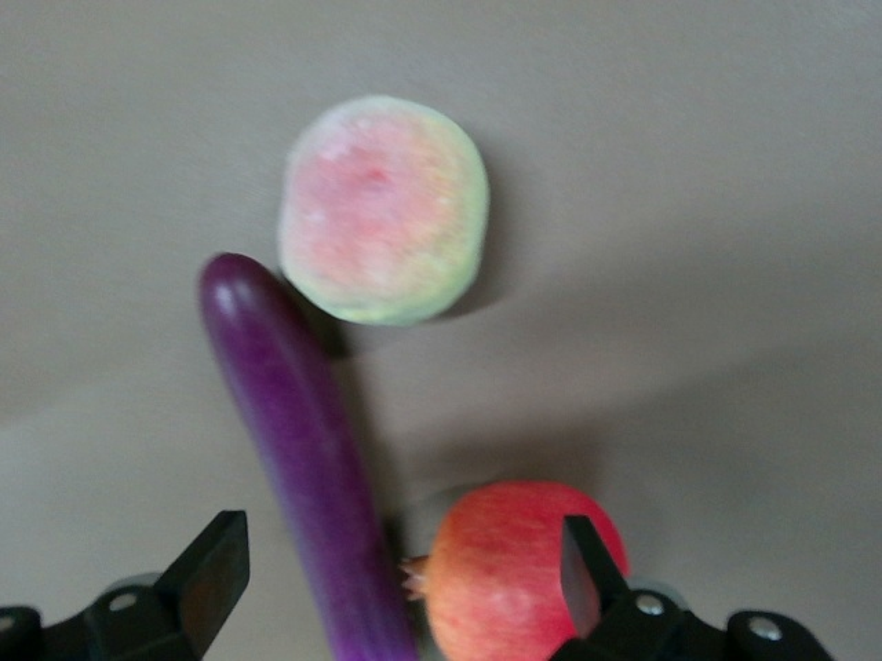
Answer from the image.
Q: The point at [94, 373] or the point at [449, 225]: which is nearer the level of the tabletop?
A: the point at [94, 373]
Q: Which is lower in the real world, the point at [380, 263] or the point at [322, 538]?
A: the point at [322, 538]
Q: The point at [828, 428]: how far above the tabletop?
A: 0.0 centimetres
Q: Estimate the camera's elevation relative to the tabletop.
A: 22.6 centimetres
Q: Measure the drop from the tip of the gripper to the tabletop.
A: 7.6 centimetres
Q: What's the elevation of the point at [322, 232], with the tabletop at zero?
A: 6.8 centimetres
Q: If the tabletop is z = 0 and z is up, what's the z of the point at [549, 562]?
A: 6.3 centimetres
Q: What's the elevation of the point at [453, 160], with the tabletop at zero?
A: 5.5 centimetres
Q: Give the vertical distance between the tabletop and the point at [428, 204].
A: 6.2 centimetres
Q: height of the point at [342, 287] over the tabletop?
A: 6.3 centimetres
